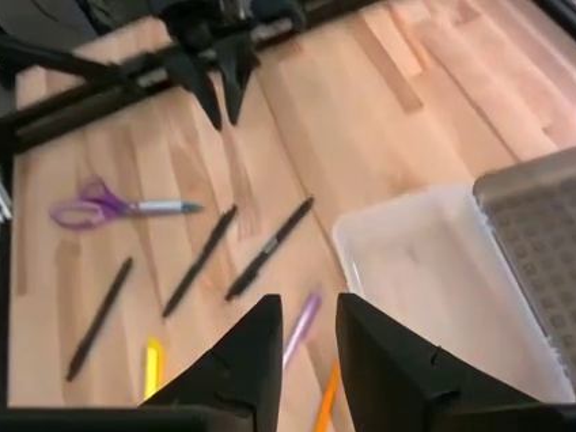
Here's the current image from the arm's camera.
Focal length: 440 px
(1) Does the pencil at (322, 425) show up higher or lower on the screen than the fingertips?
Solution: In the camera image, the pencil at (322, 425) appears lower than the fingertips.
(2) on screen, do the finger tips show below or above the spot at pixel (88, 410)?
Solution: In the picture, the finger tips are above the spot at pixel (88, 410).
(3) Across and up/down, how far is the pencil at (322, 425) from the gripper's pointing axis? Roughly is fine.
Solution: It's 3 cm right and 24 cm down in the gripper's frame.
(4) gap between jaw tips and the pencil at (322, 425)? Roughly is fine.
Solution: I estimate 33 cm.
